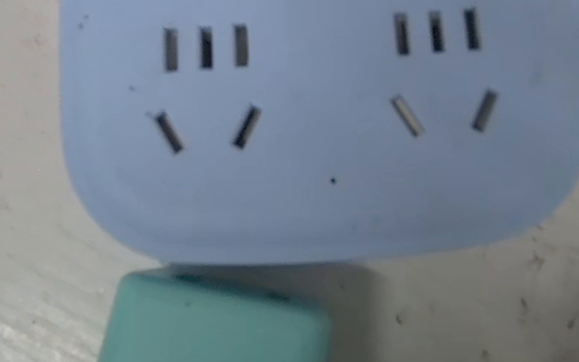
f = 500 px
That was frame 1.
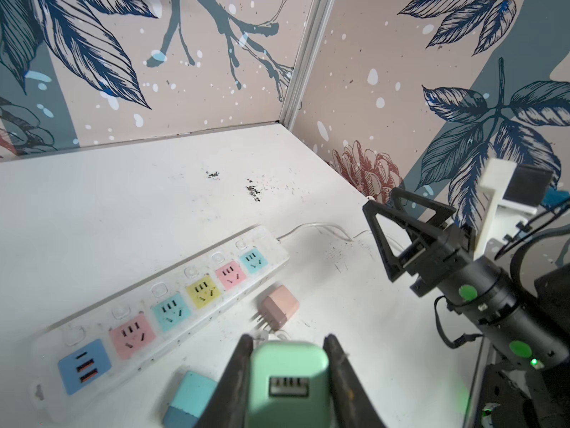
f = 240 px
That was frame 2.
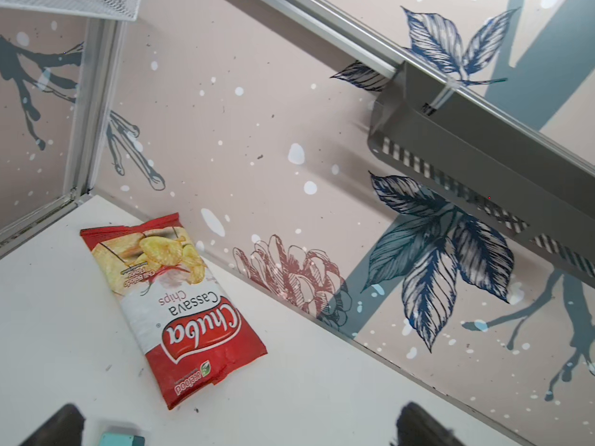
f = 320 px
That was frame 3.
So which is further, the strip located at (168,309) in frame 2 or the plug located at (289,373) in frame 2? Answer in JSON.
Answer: {"estimate": "strip"}
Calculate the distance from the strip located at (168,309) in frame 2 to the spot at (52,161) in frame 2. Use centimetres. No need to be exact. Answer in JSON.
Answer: {"estimate_cm": 34}
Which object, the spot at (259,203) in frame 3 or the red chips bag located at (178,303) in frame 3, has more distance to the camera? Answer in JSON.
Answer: {"estimate": "spot at (259,203) in frame 3"}
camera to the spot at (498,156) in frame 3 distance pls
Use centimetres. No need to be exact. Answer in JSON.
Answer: {"estimate_cm": 49}
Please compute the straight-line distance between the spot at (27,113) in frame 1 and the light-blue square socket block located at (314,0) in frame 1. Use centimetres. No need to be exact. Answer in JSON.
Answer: {"estimate_cm": 8}
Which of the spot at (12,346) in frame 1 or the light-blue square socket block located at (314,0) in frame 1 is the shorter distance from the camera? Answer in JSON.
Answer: {"estimate": "light-blue square socket block located at (314,0) in frame 1"}
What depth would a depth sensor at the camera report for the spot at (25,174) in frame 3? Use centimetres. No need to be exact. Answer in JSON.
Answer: {"estimate_cm": 45}
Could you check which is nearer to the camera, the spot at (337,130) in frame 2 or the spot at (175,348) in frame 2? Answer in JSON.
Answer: {"estimate": "spot at (175,348) in frame 2"}
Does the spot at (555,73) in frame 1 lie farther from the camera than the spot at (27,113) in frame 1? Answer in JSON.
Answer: {"estimate": false}
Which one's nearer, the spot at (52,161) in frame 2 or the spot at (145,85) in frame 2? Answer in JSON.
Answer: {"estimate": "spot at (52,161) in frame 2"}
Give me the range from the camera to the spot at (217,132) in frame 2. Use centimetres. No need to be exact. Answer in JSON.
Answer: {"estimate_cm": 63}
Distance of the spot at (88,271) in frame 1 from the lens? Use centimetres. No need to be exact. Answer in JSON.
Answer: {"estimate_cm": 12}
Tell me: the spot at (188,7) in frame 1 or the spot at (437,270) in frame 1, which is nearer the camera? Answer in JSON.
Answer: {"estimate": "spot at (188,7) in frame 1"}
